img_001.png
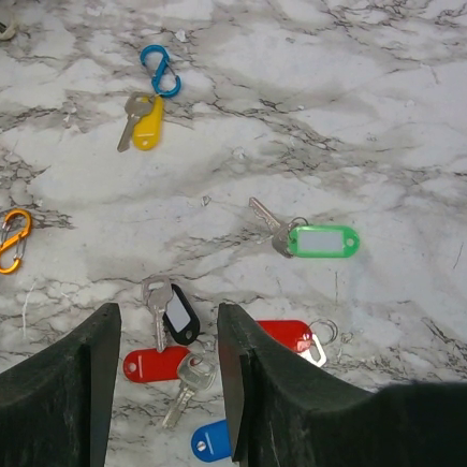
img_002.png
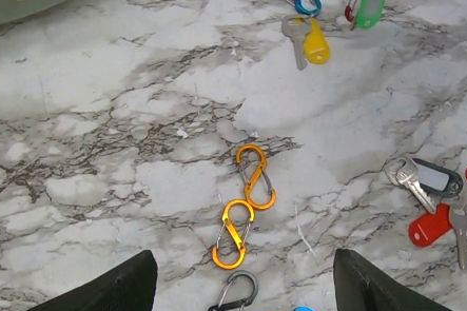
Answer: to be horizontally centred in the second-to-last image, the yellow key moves right.
